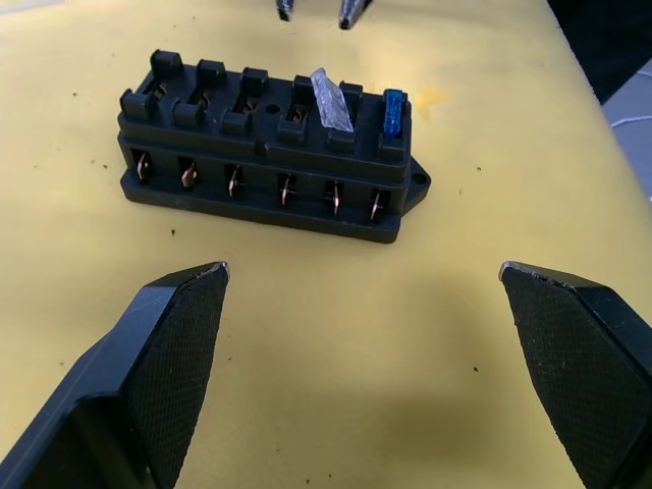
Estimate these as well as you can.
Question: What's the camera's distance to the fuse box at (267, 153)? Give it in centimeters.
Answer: 12.4 centimeters

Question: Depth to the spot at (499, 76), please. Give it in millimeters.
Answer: 197 millimeters

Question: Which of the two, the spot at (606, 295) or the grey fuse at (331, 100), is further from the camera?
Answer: the grey fuse at (331, 100)

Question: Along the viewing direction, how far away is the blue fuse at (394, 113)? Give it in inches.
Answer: 4.8 inches

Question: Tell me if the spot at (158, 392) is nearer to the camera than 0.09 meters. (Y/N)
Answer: Y

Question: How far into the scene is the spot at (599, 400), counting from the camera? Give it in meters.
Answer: 0.067 meters

